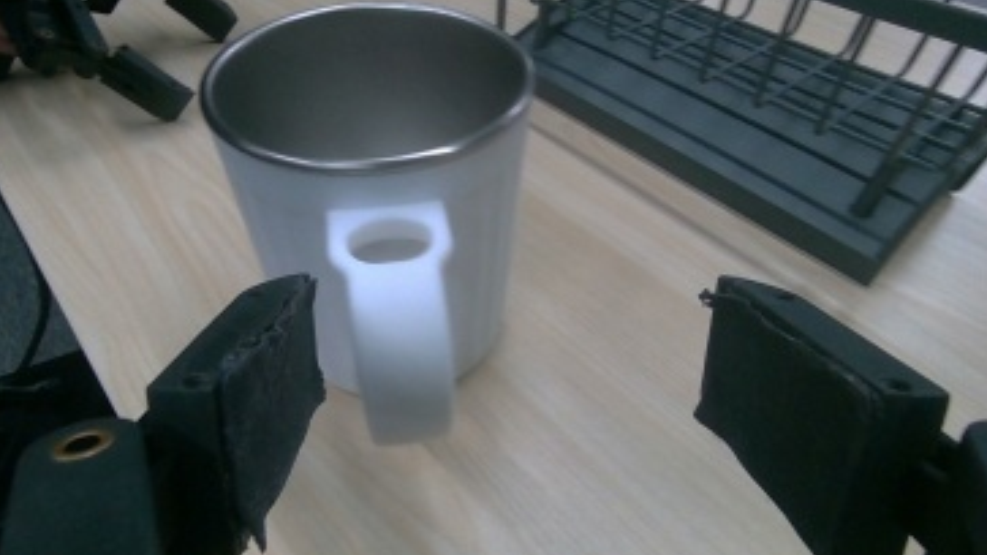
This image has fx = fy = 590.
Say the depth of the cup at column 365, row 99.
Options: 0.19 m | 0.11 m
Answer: 0.19 m
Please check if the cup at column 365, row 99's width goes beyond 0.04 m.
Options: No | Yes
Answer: Yes
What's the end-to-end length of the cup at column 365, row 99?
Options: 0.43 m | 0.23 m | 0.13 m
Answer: 0.13 m
